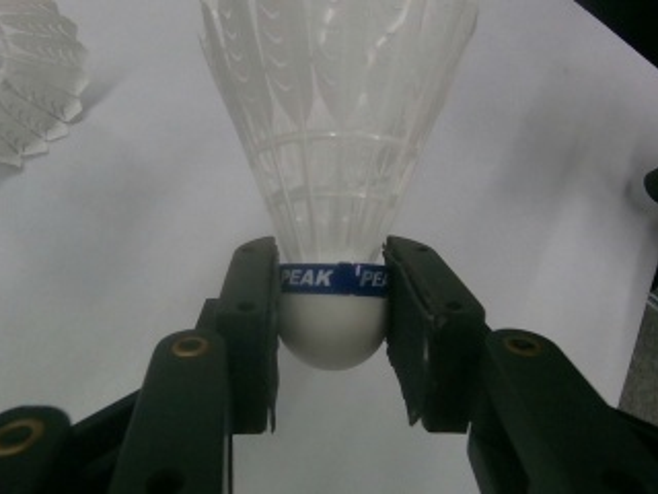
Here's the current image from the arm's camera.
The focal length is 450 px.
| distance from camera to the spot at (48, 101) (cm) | 17.5 |
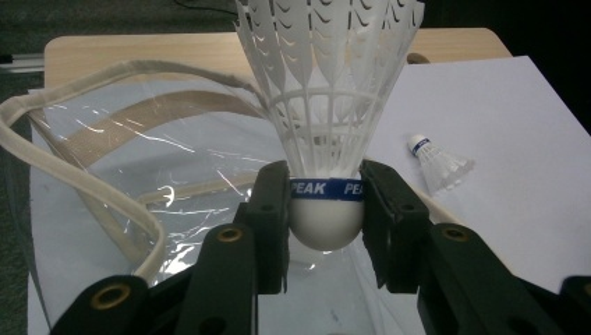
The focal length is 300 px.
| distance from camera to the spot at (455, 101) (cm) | 48.1 |
